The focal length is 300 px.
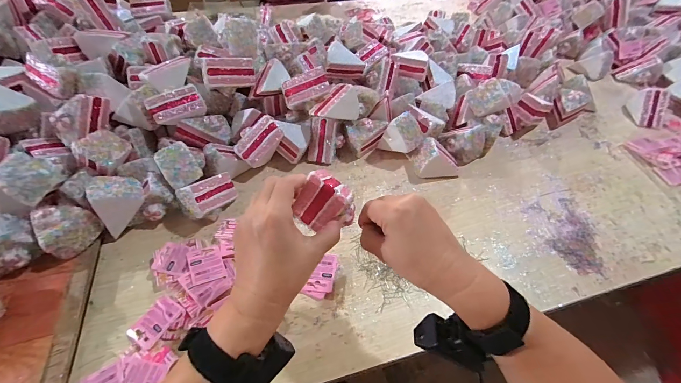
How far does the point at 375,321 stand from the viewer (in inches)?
16.25

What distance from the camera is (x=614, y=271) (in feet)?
1.54

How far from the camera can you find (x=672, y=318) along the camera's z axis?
1078 millimetres

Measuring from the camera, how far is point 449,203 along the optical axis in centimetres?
54.9

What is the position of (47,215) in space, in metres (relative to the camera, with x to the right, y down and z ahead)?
(-0.399, 0.033, 0.411)

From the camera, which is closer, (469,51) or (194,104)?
(194,104)

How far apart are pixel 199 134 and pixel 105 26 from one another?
34.3 cm

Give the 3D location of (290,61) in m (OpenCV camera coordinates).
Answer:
(-0.102, -0.266, 0.616)

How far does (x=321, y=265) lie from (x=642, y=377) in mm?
1278

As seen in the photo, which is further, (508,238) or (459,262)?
(508,238)

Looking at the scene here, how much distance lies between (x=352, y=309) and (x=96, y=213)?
393 millimetres

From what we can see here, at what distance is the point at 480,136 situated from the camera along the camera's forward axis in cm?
58.7

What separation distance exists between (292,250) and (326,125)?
36.7cm

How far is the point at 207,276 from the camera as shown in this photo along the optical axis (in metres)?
0.43

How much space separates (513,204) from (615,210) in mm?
187

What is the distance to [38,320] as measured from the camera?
1.264 feet

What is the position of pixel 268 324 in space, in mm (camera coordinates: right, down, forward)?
(-62, 115, 260)

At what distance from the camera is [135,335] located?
0.39 metres

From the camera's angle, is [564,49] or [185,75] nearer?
[185,75]

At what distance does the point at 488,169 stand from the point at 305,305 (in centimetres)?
43.2

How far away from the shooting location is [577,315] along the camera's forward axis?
1226 millimetres

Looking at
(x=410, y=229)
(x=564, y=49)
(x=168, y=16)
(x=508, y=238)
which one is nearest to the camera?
(x=410, y=229)

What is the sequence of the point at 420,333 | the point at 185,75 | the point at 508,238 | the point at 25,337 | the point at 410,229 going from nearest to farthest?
1. the point at 410,229
2. the point at 420,333
3. the point at 25,337
4. the point at 508,238
5. the point at 185,75
